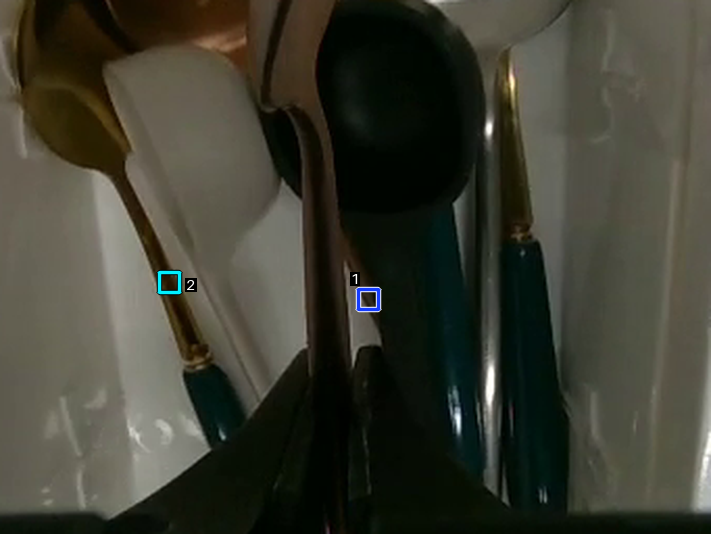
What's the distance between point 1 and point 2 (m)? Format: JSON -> {"value_m": 0.053}
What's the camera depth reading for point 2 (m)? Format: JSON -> {"value_m": 0.208}
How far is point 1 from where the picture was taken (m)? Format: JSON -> {"value_m": 0.189}
